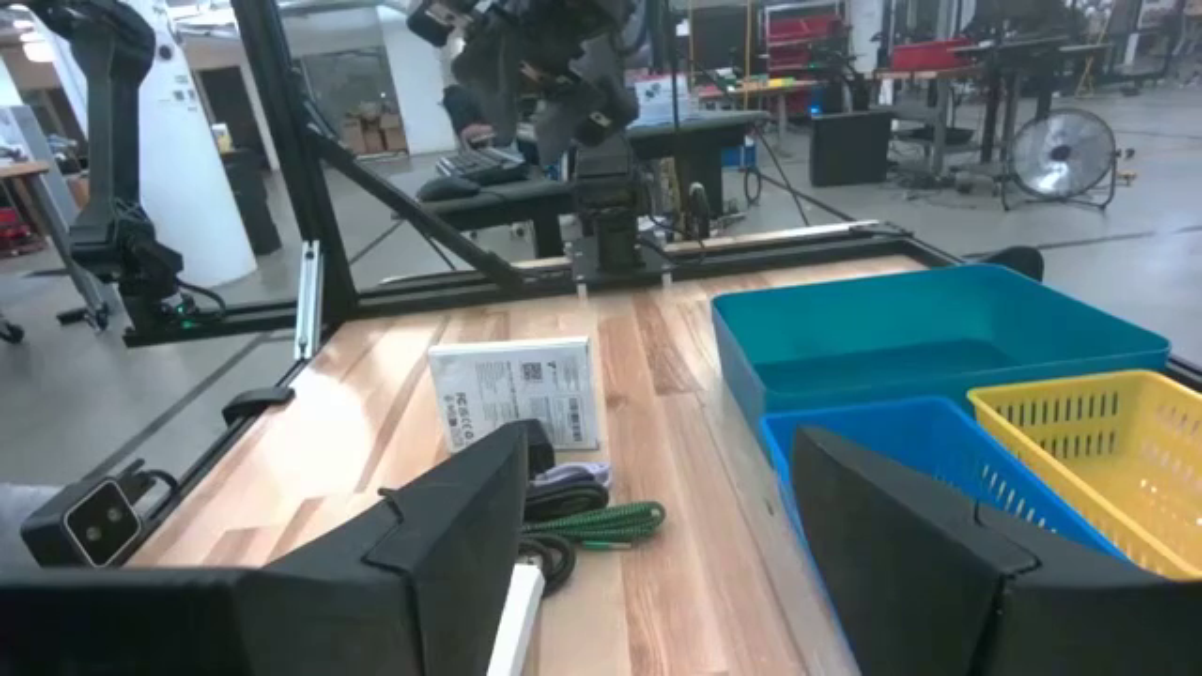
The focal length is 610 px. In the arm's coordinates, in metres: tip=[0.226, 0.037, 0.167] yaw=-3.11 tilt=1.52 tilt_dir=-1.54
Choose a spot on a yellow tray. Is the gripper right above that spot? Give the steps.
Yellow tray: pixel (1103, 430)
Going straight down, the gripper lands: below the image
Gap right in the image ≈ 0.280 m
Gap up in the image ≈ 0.221 m
Image right, in the arm's axes = (cos(yaw), sin(yaw)) = (cos(-3.11), sin(-3.11)) = (-1.000, -0.032)
Image up, in the arm's axes = (-sin(yaw), cos(yaw)) = (0.032, -1.000)
Move = gap right × image right + gap up × image up = 0.280 × (-1.000, -0.032) + 0.221 × (0.032, -1.000) = (-0.273, -0.230) m
Goal = tip + move = (0.226, 0.037) + (-0.273, -0.230) = (-0.047, -0.193) m
Length of the move = √((-0.273)² + (-0.230)²) = 0.357 m
Lined up (within 0.02 m)? 0.357 ≥ 0.02, so no
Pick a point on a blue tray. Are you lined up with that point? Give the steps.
Blue tray: pixel (915, 430)
Going straight down, the gripper lands: below the image
Gap right in the image ≈ 0.163 m
Gap up in the image ≈ 0.217 m
Image right, in the arm's axes = (cos(yaw), sin(yaw)) = (cos(-3.11), sin(-3.11)) = (-1.000, -0.032)
Image up, in the arm's axes = (-sin(yaw), cos(yaw)) = (0.032, -1.000)
Move = gap right × image right + gap up × image up = 0.163 × (-1.000, -0.032) + 0.217 × (0.032, -1.000) = (-0.156, -0.222) m
Goal = tip + move = (0.226, 0.037) + (-0.156, -0.222) = (0.070, -0.185) m
Length of the move = √((-0.156)² + (-0.222)²) = 0.271 m
Lined up (within 0.02 m)? 0.271 ≥ 0.02, so no
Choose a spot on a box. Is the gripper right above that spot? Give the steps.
Box: pixel (508, 382)
Going straight down, the gripper lands: below the image
Gap right in the image ≈ -0.092 m
Gap up in the image ≈ 0.301 m
Image right, in the arm's axes = (cos(yaw), sin(yaw)) = (cos(-3.11), sin(-3.11)) = (-1.000, -0.032)
Image up, in the arm's axes = (-sin(yaw), cos(yaw)) = (0.032, -1.000)
Move = gap right × image right + gap up × image up = -0.092 × (-1.000, -0.032) + 0.301 × (0.032, -1.000) = (0.102, -0.298) m
Goal = tip + move = (0.226, 0.037) + (0.102, -0.298) = (0.328, -0.261) m
Length of the move = √(0.102² + (-0.298)²) = 0.315 m
Lined up (within 0.02 m)? 0.315 ≥ 0.02, so no
